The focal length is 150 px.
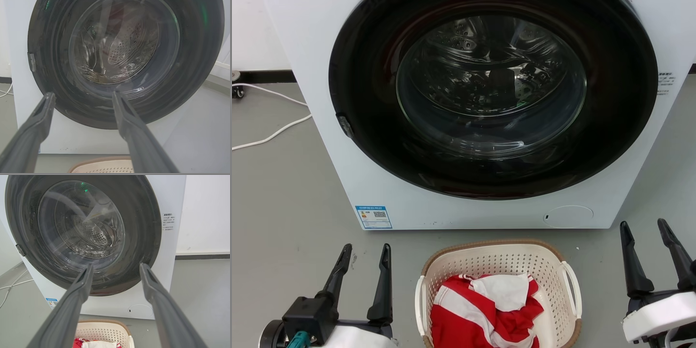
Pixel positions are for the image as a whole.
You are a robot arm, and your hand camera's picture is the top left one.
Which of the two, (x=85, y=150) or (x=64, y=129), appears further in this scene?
(x=85, y=150)

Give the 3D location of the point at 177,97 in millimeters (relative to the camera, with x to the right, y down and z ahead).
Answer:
(195, 36, 511)

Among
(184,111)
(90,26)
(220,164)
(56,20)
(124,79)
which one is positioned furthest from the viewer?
(220,164)

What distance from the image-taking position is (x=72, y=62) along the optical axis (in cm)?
41.1

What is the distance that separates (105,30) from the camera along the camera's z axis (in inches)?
16.56

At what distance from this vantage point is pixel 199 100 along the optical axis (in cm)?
137.3

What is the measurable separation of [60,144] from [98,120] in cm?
22.5

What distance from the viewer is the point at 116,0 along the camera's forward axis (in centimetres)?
36.8

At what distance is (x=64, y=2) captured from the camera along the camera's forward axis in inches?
12.06

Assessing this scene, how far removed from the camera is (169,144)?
85.7 cm

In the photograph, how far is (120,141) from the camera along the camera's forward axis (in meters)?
0.66

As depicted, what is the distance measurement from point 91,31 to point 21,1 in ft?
0.61

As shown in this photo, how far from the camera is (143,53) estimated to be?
1.619ft

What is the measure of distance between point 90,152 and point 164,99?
39.5 centimetres

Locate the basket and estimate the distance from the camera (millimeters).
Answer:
[100, 171], 531 millimeters

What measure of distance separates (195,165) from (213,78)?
4.217 ft

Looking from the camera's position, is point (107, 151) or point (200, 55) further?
point (107, 151)

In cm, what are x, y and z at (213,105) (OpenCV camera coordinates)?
(80.4, 15.5, 135.8)
